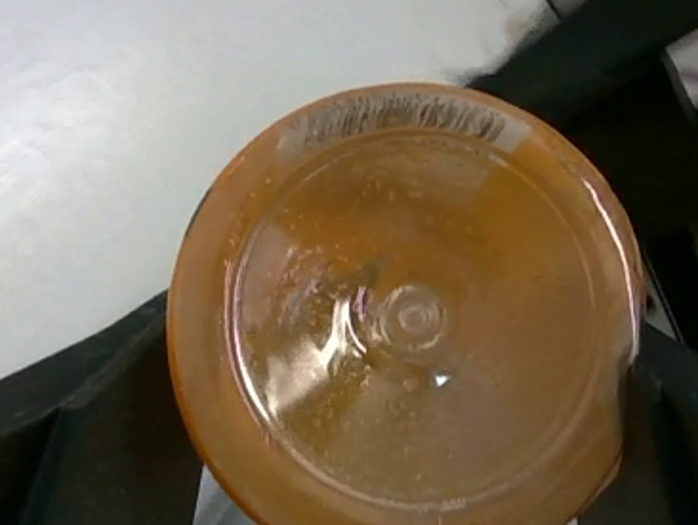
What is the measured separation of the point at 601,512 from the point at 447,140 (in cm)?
5.8

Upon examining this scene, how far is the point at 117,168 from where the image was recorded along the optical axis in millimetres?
402

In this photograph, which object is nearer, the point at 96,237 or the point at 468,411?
the point at 468,411

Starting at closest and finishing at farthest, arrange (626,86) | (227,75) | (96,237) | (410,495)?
(410,495), (626,86), (96,237), (227,75)

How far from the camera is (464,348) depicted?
0.342ft

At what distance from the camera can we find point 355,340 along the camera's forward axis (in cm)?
10.6

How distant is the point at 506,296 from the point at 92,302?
0.32m

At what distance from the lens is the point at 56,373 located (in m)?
0.10

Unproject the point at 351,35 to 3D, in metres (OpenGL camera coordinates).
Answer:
(0.002, 0.156, -0.505)

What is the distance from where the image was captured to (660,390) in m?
0.09

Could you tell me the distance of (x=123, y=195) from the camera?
0.40 metres

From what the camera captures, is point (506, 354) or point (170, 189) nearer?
point (506, 354)

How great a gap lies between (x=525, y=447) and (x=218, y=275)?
4.6cm

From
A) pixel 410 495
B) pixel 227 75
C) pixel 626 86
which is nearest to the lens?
pixel 410 495

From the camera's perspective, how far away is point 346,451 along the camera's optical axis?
0.10m

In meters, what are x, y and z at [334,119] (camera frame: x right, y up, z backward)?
(-0.002, 0.020, -0.105)

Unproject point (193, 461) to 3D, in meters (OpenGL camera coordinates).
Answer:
(-0.026, -0.033, -0.130)

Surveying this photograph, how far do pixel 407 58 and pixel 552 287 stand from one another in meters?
0.46

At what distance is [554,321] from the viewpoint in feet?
0.33

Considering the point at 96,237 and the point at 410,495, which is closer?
the point at 410,495

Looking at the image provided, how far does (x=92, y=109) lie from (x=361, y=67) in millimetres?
186

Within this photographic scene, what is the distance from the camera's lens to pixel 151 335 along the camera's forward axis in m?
0.11
